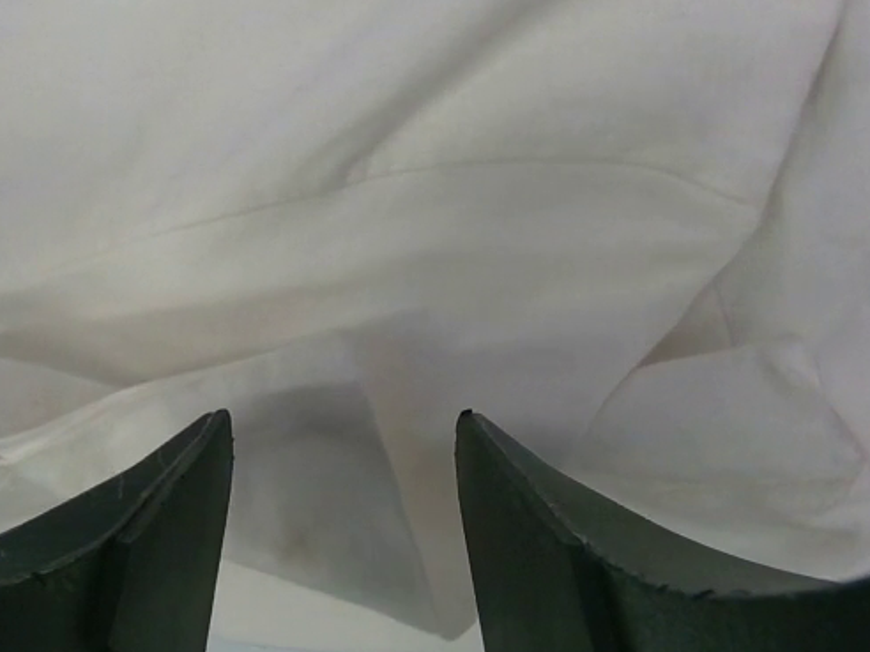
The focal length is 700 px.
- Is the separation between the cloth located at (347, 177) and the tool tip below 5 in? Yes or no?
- yes
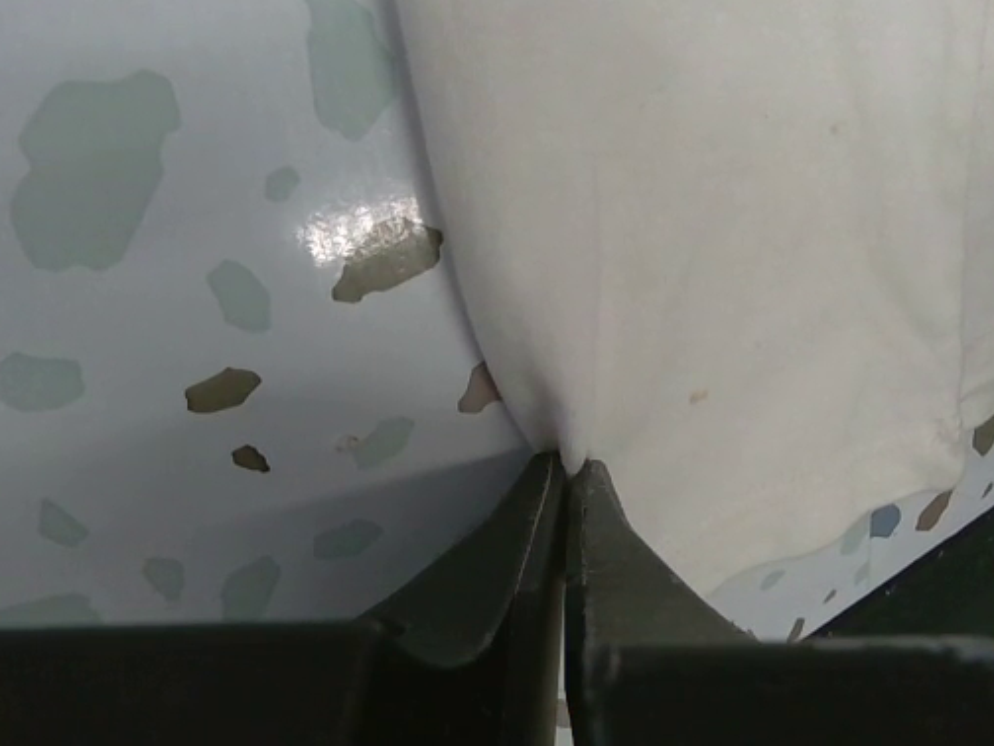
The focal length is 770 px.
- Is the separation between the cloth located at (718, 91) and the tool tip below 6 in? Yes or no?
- yes
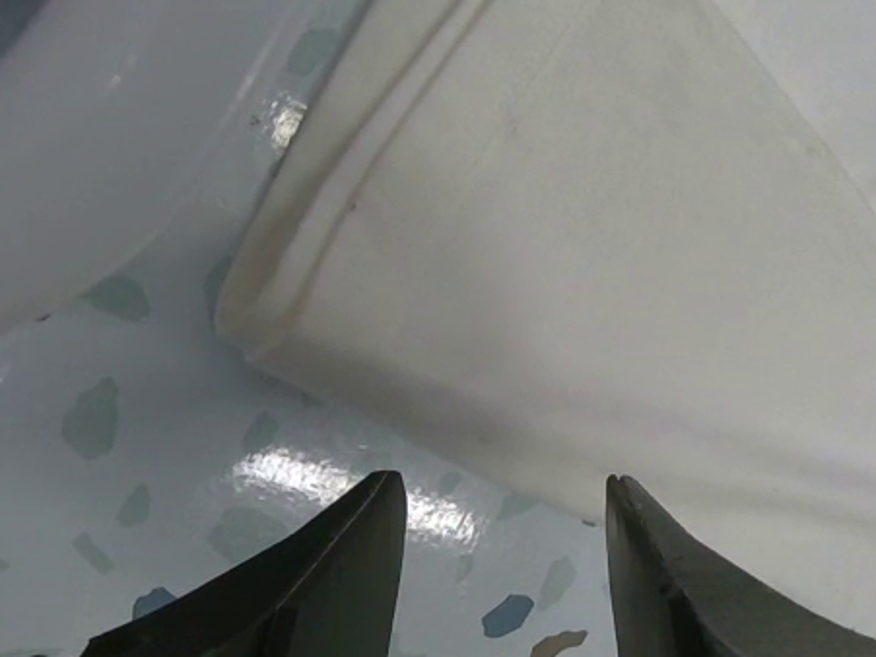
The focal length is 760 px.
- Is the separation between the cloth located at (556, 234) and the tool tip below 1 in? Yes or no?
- no
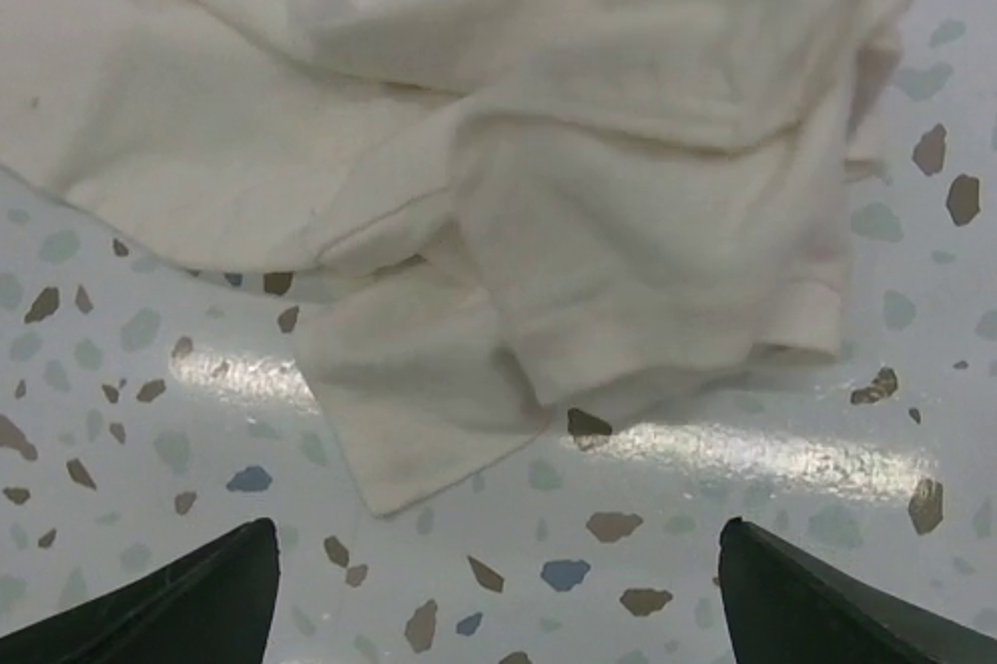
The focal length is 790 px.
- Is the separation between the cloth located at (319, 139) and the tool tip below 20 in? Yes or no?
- yes
